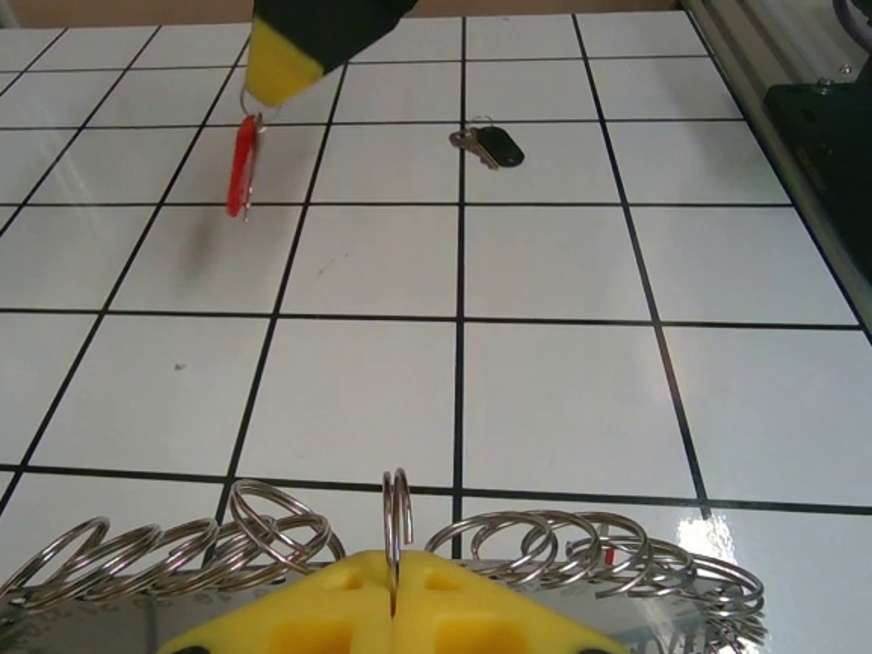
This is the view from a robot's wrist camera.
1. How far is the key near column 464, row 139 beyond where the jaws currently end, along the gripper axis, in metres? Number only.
0.383
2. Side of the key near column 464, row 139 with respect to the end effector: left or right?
right
